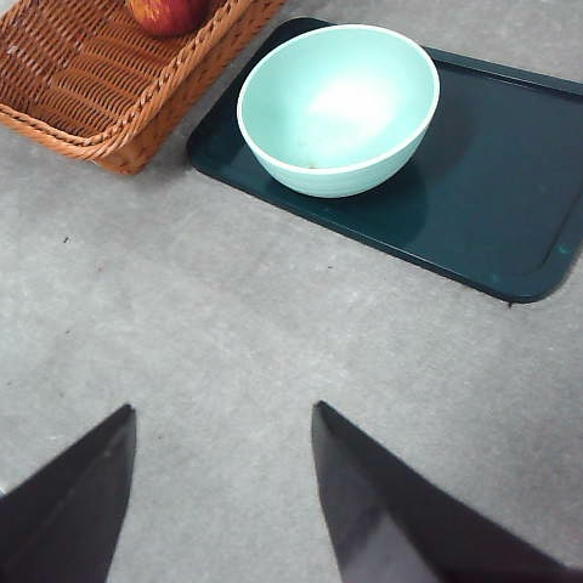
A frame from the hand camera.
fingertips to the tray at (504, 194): right by 6.8 in / up by 0.2 in / forward by 9.1 in
